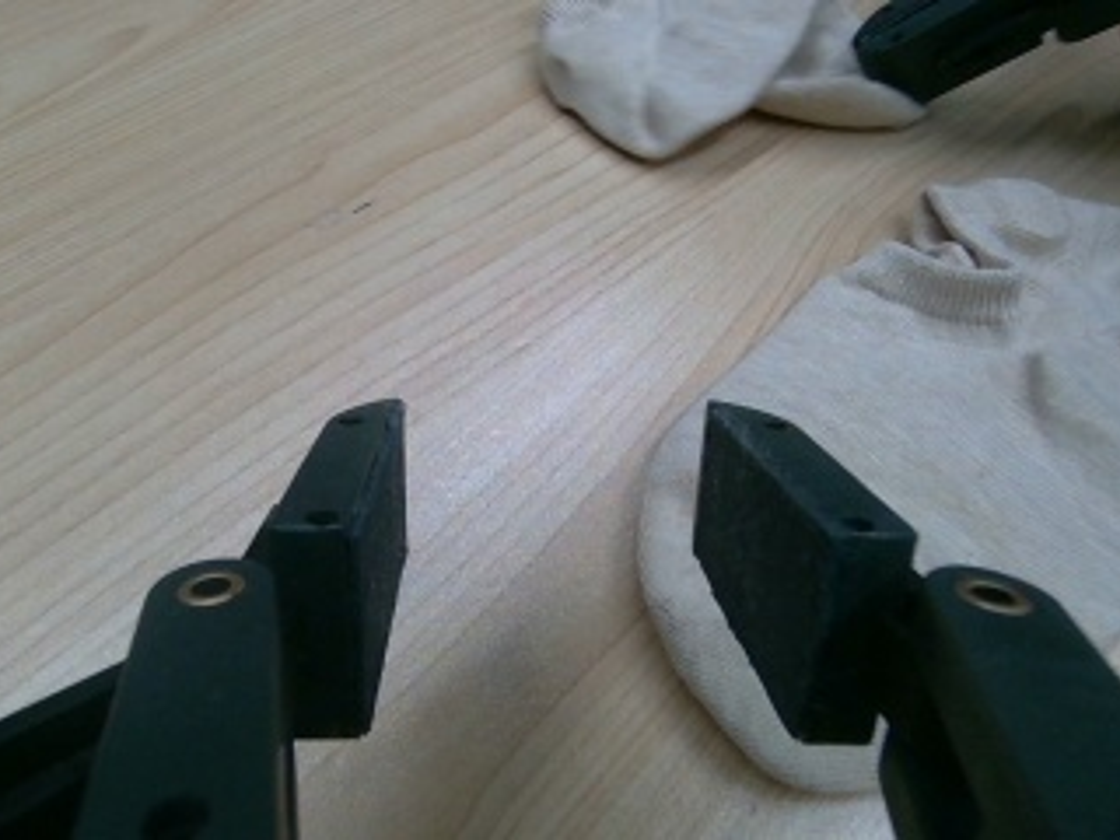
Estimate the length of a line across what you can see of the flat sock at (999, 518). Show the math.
True size ≈ 8.7 cm
Endpoints: (810, 294), (1106, 645)
Apparent size = √((1106 − 810)² + (645 − 294)²) = 459 px
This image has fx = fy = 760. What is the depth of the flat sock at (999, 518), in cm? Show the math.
Distance = focal length × true size / apparent size = 760 × 8.7 / 459 = 14.4 cm
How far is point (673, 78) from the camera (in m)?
0.209
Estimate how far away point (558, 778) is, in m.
0.119
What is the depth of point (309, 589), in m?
0.072
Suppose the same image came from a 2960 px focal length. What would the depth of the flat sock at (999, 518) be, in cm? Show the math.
Distance = focal length × true size / apparent size = 2960 × 8.7 / 459 = 56.1 cm
